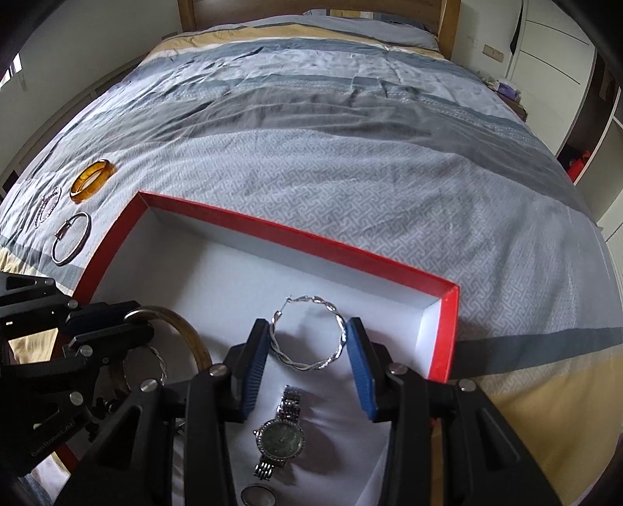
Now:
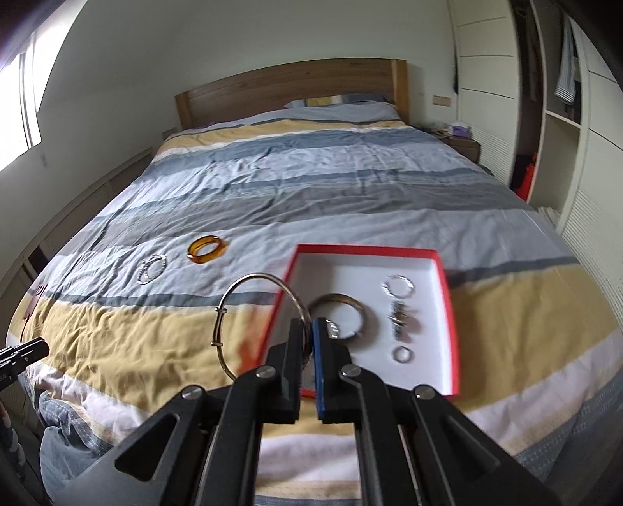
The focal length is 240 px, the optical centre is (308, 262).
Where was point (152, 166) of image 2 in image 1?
[136, 70]
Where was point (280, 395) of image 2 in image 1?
on the gripper
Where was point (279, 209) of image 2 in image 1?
[202, 116]
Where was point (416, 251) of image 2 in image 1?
[399, 265]
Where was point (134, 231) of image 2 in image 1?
[64, 152]
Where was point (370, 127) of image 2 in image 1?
[400, 49]
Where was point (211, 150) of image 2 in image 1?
[200, 51]
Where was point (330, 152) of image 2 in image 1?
[331, 56]
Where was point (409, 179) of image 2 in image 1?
[435, 105]
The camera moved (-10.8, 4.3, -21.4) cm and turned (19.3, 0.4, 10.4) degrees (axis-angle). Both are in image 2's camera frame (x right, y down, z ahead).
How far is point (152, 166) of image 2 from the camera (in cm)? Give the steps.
Same point in image 1: (136, 70)
Lens distortion: too large to triangulate
Depth by eye ≈ 117.4 cm
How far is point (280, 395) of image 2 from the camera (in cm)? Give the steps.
Same point in image 1: it moves with the camera, so can't triangulate
Depth by eye ≈ 7.1 cm
